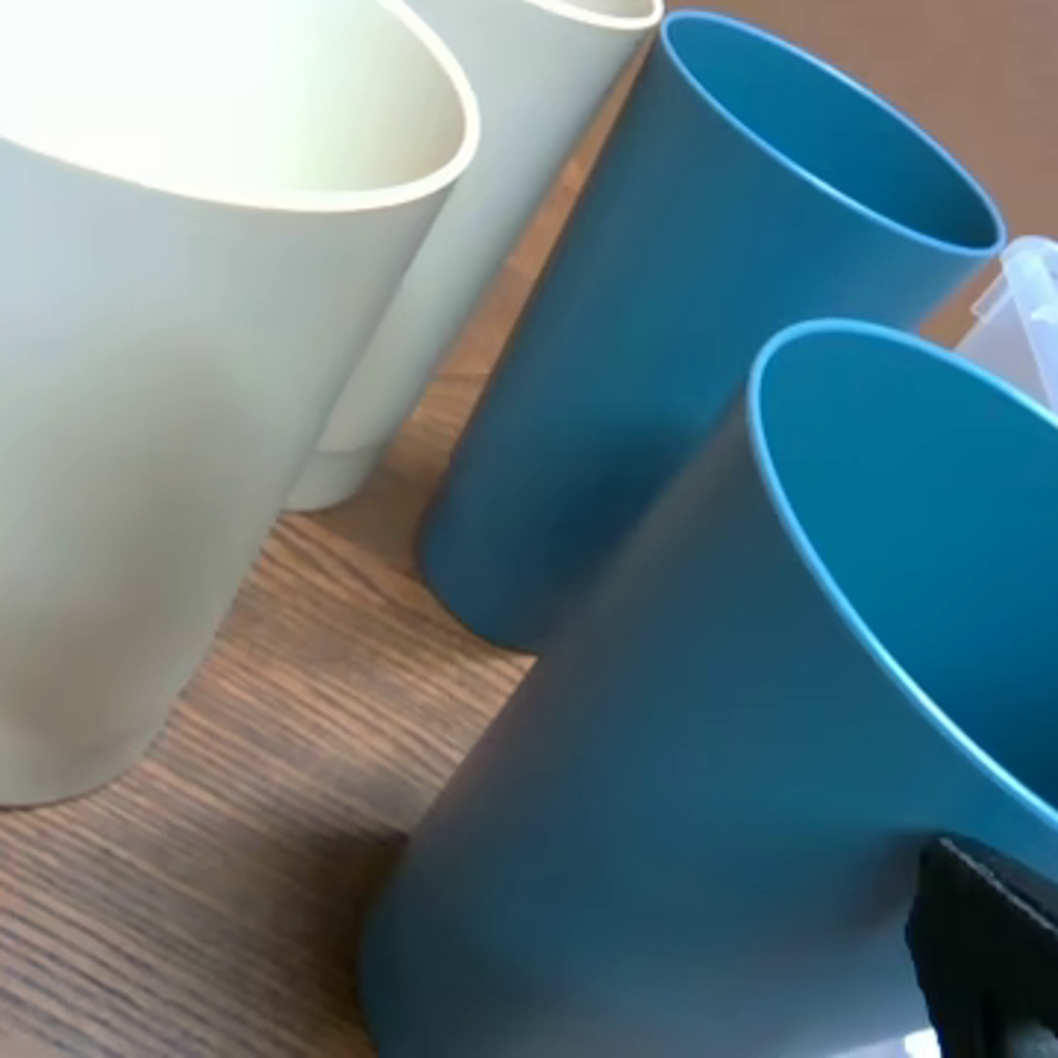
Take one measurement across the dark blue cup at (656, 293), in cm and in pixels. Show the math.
True size ≈ 15.7 cm
Edge pixels: (438, 492), (873, 97)
Size in the image = √((873 - 438)² + (492 - 97)²) = 588 px
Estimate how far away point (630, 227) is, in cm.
21.2
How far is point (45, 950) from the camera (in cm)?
19.5
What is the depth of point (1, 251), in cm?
10.1
